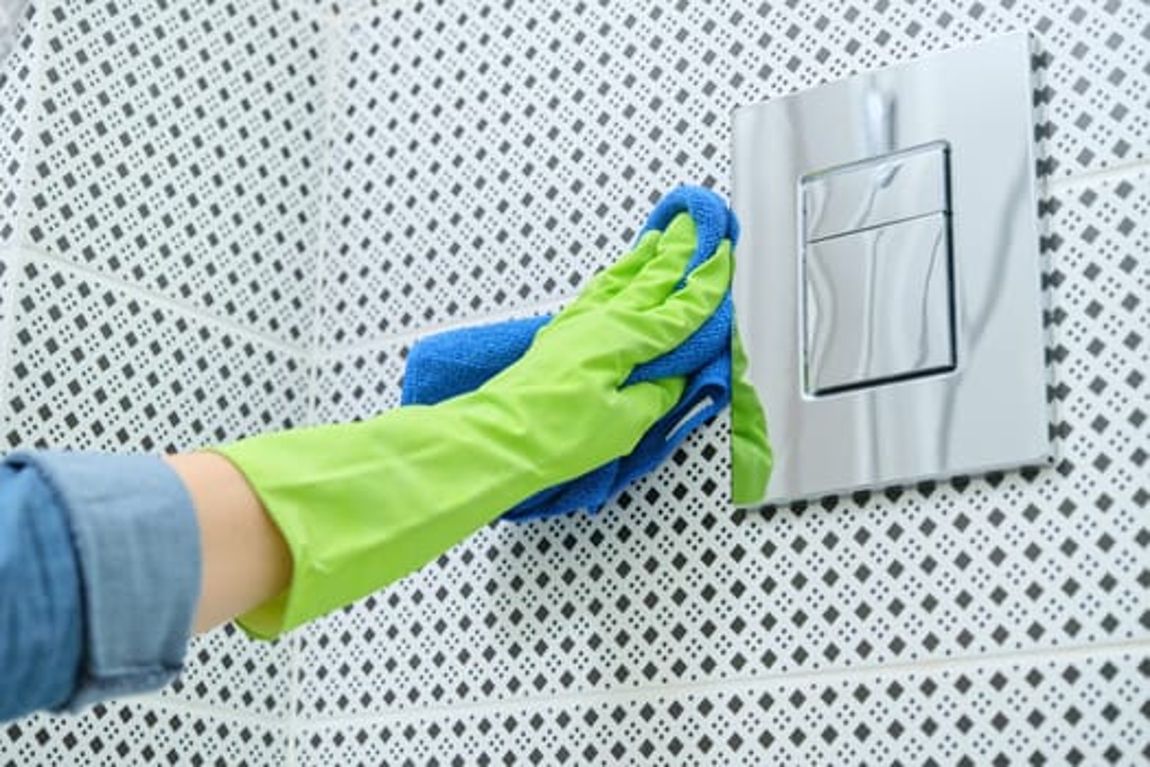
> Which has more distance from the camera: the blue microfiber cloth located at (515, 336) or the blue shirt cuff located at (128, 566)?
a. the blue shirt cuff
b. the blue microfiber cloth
b.
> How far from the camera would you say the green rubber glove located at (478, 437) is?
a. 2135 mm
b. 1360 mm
b.
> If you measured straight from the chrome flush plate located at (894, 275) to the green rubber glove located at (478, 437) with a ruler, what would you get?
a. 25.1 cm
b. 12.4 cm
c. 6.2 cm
a.
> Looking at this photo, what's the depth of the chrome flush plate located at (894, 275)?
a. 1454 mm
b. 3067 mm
a.
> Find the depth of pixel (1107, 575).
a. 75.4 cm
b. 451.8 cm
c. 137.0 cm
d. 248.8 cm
c.
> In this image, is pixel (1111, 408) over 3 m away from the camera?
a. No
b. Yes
a.
